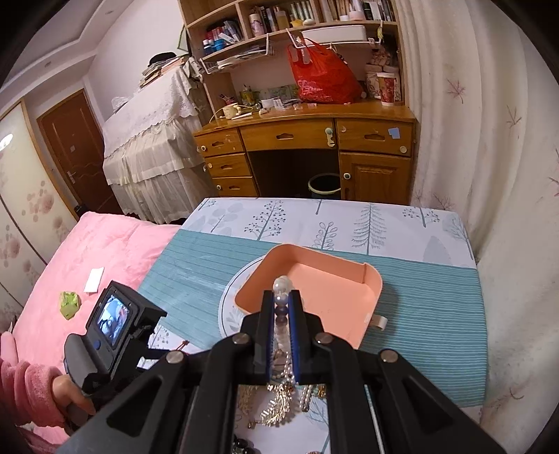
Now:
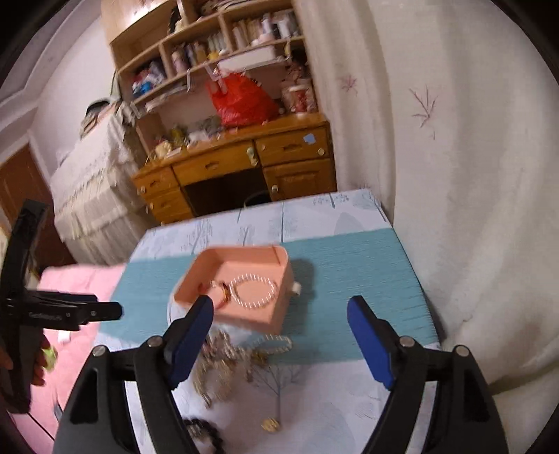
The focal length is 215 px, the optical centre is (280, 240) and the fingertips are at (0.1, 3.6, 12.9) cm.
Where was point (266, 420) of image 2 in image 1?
[310, 453]
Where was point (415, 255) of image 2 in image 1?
[494, 311]
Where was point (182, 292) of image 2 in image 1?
[246, 288]
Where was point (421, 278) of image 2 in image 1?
[490, 336]
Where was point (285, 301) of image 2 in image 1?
[364, 331]
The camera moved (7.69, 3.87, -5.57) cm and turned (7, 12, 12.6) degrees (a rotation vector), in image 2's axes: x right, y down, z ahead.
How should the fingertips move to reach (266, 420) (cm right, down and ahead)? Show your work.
Match in image 1: (310, 453)
Lens distortion: too large to triangulate
Depth by eye ~ 18.9 cm
Right of the camera ~ -1.6 cm
Down from the camera ~ 21.6 cm
From the fingertips = (right, down, depth) - fingertips = (-1.6, 21.6, 18.9) - (0.1, 3.6, 12.9) = (-1.7, 18.0, 6.0) cm
Between the fingers? no
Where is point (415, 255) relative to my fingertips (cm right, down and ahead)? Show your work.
Match in image 1: (494, 311)
Lens distortion: too large to triangulate
Depth by eye ~ 28.8 cm
Right of the camera ~ 21.3 cm
Down from the camera ~ 2.4 cm
From the fingertips = (right, down, depth) - fingertips = (21.3, 2.4, 28.8) - (0.1, 3.6, 12.9) = (21.2, -1.2, 15.9) cm
Between the fingers? no
